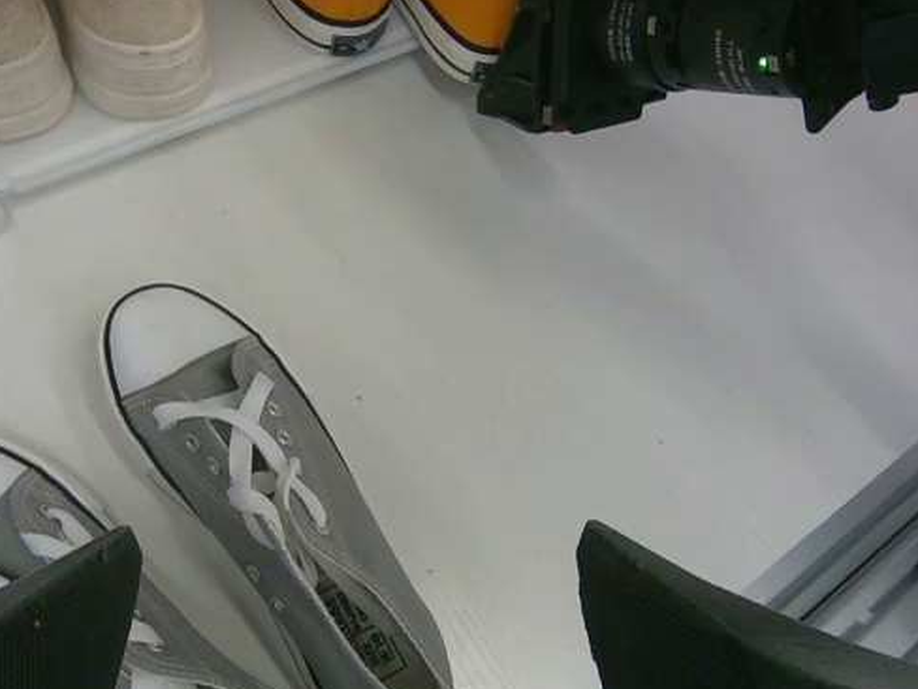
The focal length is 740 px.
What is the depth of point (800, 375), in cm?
45.9
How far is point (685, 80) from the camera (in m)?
0.321
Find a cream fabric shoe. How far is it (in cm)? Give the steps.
Pixel: (138, 44)
Endpoints: (70, 55), (207, 55)
Size in the image = 207 - 70 = 137 px
Real size ≈ 7.3 cm
Distance from the camera = focal length * real size / size in the image = 740 * 7.3 / 137 = 39.4 cm
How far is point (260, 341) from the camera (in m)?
0.368
